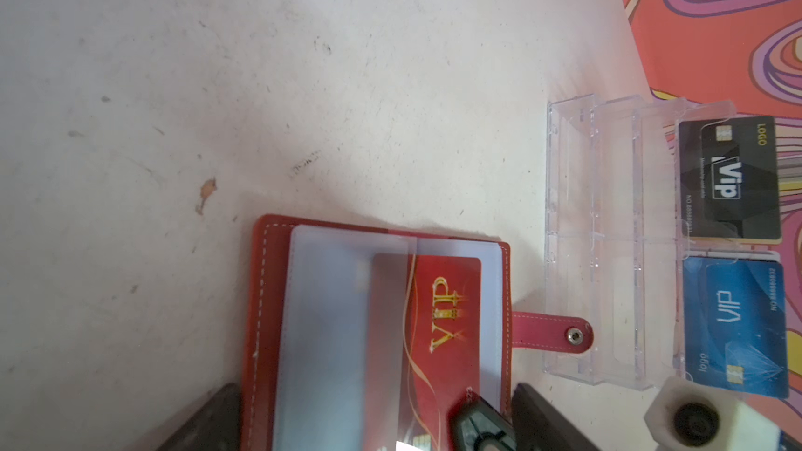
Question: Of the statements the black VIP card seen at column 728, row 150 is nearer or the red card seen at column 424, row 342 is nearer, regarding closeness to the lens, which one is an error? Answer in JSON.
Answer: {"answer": "the black VIP card is nearer"}

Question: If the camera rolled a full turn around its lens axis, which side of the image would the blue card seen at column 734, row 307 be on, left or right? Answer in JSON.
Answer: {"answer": "right"}

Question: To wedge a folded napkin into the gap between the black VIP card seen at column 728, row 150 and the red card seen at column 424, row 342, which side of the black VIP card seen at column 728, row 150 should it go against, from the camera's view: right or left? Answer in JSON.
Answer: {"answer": "left"}

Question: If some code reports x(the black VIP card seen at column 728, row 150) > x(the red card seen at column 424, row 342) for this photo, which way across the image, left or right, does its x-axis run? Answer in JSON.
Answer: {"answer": "right"}

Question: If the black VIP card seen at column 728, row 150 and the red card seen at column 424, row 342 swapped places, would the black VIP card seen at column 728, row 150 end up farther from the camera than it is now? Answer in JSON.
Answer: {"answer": "no"}

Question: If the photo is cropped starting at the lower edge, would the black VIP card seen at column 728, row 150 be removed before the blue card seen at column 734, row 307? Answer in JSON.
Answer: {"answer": "no"}

